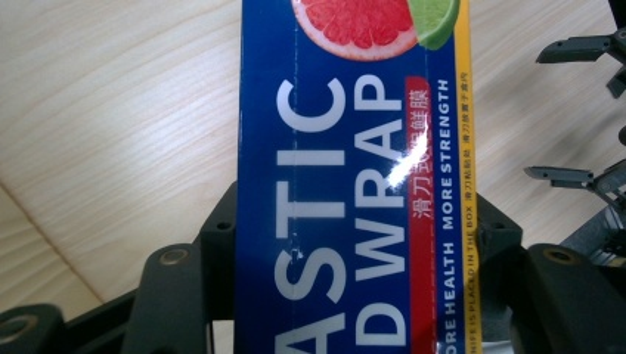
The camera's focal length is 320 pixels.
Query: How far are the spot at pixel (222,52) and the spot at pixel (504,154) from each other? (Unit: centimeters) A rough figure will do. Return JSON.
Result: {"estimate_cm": 28}
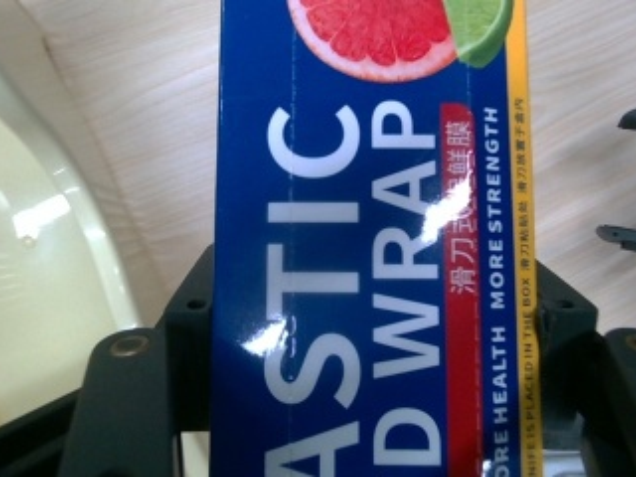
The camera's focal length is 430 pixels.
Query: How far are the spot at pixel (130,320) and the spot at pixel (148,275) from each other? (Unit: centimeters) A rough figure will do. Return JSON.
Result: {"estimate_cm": 15}
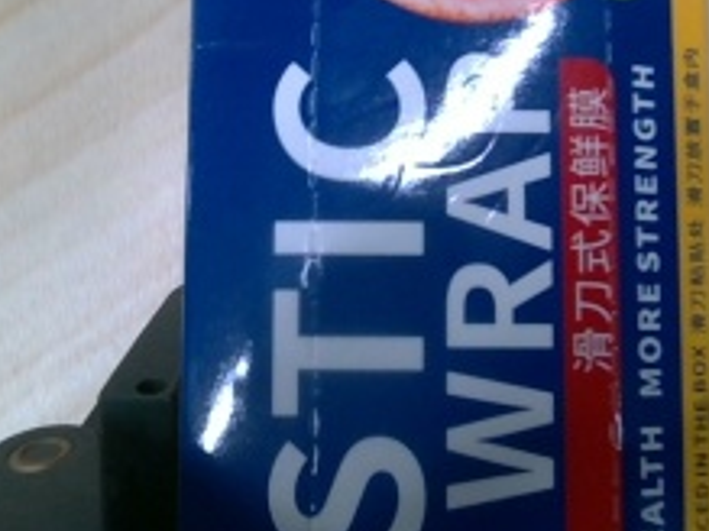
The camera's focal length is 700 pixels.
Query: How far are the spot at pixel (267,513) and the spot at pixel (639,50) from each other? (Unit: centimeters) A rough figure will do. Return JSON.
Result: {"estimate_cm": 6}
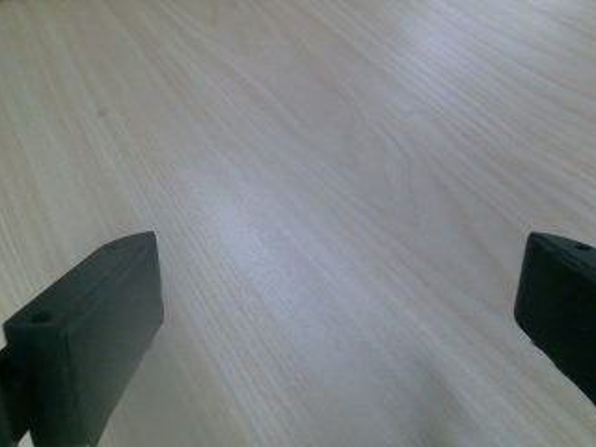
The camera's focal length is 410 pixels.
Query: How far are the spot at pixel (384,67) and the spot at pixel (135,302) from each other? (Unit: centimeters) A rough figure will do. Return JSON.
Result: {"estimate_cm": 19}
